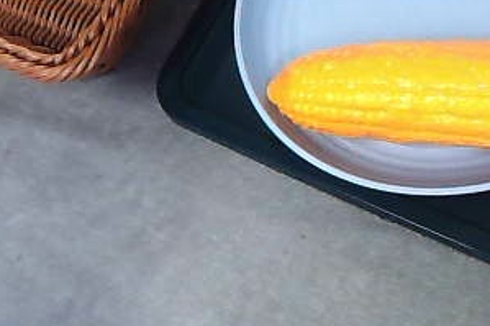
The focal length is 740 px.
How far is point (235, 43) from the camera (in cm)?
40.3
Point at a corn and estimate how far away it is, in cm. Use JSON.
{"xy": [482, 94], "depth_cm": 29.8}
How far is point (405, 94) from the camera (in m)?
0.314
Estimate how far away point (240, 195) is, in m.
0.378
